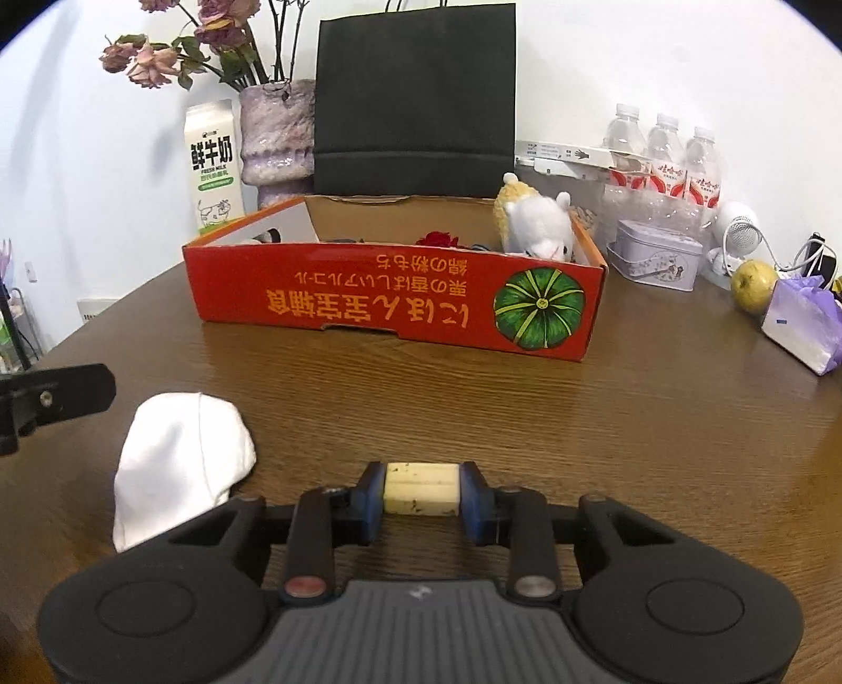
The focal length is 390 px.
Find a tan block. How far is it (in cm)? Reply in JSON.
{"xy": [420, 488], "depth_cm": 13.3}
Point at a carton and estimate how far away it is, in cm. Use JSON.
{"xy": [212, 169], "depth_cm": 42.1}
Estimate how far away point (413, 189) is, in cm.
43.2
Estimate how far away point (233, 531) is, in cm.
7.0
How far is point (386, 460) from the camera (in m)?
0.186
